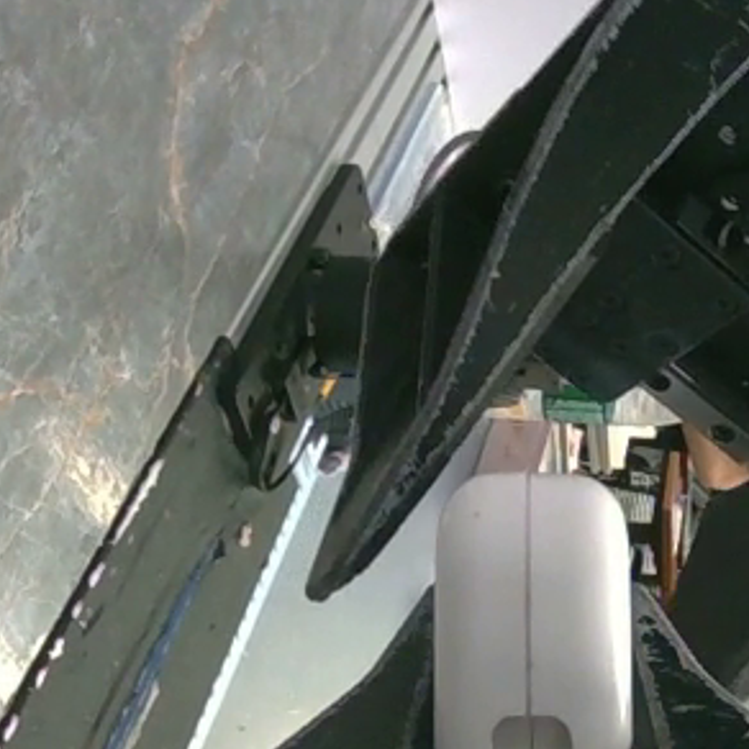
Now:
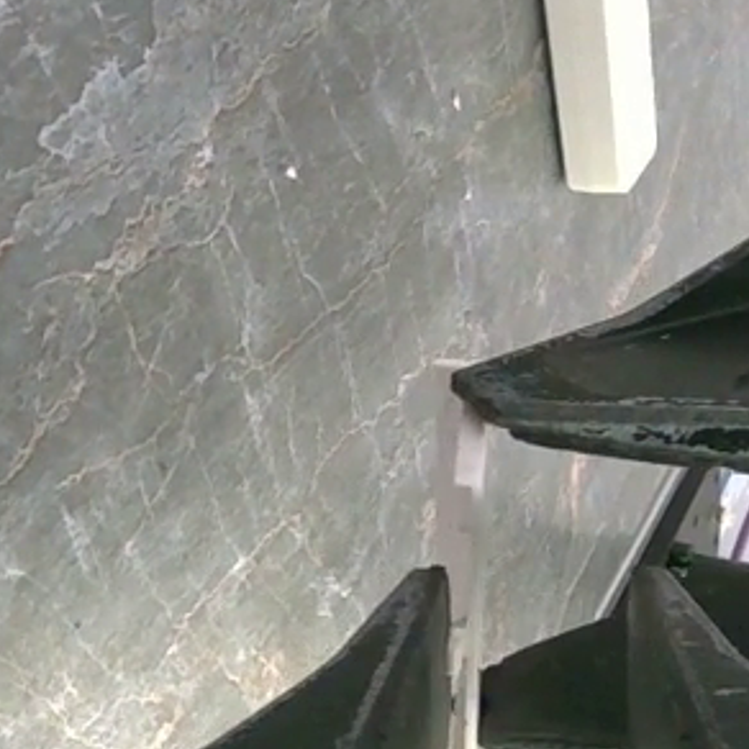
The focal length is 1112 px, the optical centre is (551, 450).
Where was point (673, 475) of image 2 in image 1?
[314, 185]
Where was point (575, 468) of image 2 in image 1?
[175, 188]
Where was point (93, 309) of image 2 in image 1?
out of view
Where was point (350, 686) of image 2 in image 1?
on the gripper
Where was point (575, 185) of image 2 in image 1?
out of view
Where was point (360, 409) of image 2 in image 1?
out of view
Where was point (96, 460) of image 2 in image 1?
out of view
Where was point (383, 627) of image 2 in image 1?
on the gripper
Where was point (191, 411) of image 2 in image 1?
out of view
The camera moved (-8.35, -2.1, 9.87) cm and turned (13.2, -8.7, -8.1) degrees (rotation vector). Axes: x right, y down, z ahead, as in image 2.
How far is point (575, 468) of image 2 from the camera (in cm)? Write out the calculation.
Match in image 1: (175, 188)
Lens distortion: small
With the camera's turn undone = (175, 188) rotated by (-13.2, 8.7, 8.1) degrees = (384, 418)
Shift in x = 384 - 575 = -191 px
Pixels from centre = 384 - 551 = -167 px
Depth = (focal length * move right - pixels from centre * move ahead) / shift = (1112 * (-8.35) - (-167) * 9.87) / (-191) = (-9285.2 - (-1648.29)) / (-191) = -7636.91 / (-191) = 40.0 cm
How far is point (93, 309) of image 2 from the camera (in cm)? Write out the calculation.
Match in image 1: out of view, so can't triangulate
Depth ~ 17.1 cm
